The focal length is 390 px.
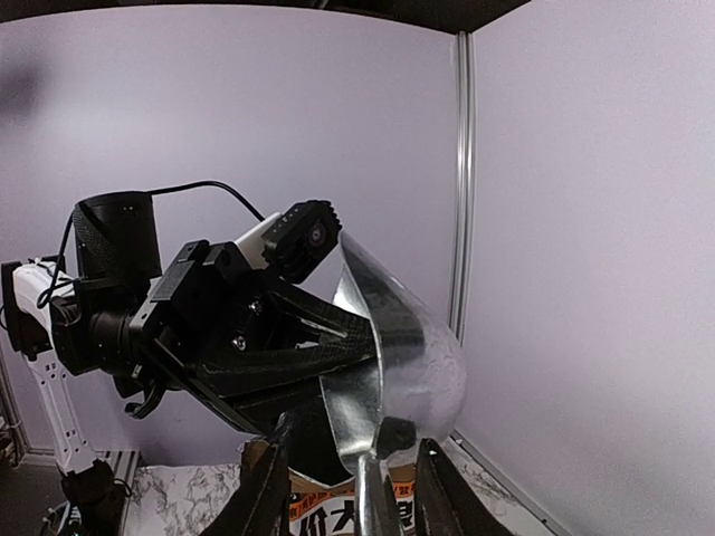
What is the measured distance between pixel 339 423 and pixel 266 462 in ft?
0.20

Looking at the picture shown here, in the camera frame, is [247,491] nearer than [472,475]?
Yes

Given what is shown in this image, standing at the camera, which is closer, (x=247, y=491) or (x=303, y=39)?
(x=247, y=491)

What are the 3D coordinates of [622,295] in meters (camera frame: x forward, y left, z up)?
(0.463, -0.402, -0.044)

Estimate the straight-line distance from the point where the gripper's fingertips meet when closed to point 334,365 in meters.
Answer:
0.07

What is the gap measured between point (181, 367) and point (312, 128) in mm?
641

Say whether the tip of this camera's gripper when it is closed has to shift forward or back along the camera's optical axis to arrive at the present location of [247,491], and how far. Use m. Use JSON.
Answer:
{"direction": "back", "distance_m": 0.025}

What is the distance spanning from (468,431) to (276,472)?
34.57 inches

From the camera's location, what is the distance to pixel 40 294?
0.32 metres

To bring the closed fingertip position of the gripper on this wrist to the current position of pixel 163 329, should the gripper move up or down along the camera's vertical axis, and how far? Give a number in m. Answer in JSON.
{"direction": "up", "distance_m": 0.022}

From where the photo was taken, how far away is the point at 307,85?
70.7 cm

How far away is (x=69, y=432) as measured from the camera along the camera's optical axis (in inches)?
16.46

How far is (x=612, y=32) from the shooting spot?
417 millimetres

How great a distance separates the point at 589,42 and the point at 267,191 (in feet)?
2.10

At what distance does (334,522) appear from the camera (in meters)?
0.34

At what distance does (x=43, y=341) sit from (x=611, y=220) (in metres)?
0.82

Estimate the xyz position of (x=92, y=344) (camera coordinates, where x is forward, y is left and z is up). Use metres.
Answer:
(0.222, 0.176, -0.055)

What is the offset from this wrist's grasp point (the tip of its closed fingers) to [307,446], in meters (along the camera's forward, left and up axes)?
(0.247, 0.039, -0.122)

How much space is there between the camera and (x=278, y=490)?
7.8cm

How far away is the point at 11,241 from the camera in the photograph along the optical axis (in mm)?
572

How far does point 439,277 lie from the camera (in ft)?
2.81

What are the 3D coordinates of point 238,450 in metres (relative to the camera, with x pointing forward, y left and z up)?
(0.755, 0.239, -0.407)

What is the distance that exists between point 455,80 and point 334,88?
0.944 ft

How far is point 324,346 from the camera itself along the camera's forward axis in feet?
0.53
